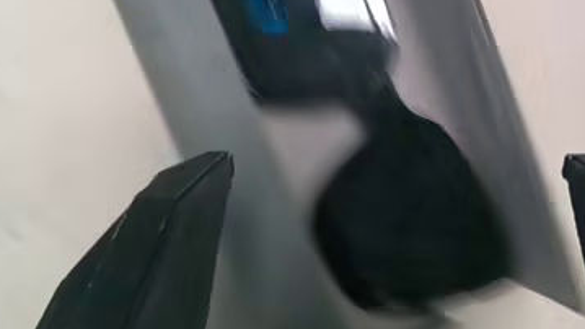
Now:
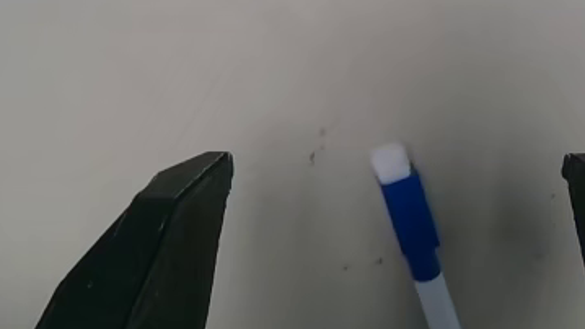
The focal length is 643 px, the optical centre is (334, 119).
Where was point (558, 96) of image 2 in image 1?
out of view
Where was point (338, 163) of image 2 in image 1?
out of view
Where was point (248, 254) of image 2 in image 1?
out of view
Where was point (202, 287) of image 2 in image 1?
on the gripper
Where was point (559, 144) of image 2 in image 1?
out of view
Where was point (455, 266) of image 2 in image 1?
out of view
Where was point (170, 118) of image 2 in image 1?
out of view
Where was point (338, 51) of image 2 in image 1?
out of view
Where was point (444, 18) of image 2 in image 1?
out of view
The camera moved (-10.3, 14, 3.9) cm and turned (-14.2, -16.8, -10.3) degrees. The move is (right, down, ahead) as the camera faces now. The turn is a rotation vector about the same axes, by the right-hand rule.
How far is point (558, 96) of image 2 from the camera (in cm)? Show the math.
Match in image 1: out of view, so can't triangulate
Depth by eye ≈ 18.5 cm
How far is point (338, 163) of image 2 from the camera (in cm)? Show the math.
Match in image 1: out of view, so can't triangulate
Depth by eye ≈ 18.5 cm
